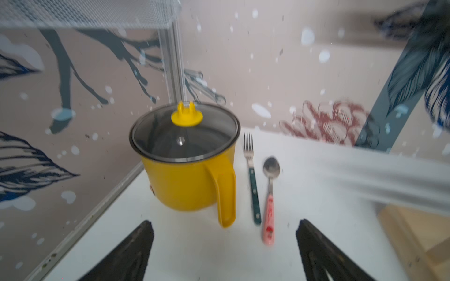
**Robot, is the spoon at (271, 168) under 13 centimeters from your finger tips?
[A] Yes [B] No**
[B]

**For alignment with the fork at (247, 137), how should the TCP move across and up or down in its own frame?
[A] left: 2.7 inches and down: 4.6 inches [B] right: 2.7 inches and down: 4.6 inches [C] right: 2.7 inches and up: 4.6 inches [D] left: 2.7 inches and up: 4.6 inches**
[B]

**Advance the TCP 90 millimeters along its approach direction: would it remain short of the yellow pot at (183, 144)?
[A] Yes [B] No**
[A]

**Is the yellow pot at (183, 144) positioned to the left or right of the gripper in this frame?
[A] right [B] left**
[B]

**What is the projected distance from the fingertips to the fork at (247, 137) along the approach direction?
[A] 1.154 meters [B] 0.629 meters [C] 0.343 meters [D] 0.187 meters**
[C]

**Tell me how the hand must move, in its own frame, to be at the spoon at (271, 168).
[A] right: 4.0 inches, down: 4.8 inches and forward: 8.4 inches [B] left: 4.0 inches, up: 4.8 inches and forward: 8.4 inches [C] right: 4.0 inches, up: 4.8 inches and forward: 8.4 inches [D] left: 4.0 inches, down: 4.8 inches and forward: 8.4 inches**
[A]

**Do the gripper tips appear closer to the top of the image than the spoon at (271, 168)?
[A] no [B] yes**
[A]

